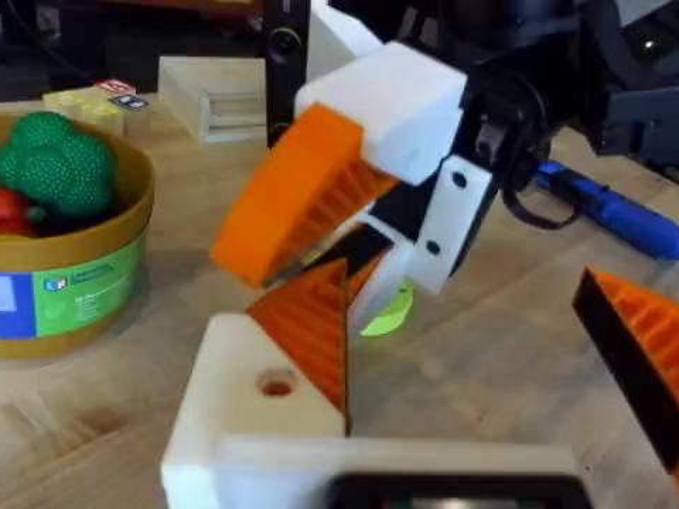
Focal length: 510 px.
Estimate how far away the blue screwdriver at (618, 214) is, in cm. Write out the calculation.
Real span: about 4.6 cm
Edge pixels: (610, 230), (627, 198)
Span in pixels = sqrt((627 - 610)^2 + (230 - 198)^2) = 36 px
Depth = focal length * real span / span in pixels = 510 * 4.6 / 36 = 65.2 cm
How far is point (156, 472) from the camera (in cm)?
27.7
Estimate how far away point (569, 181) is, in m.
0.69
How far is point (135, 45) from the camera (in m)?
3.11
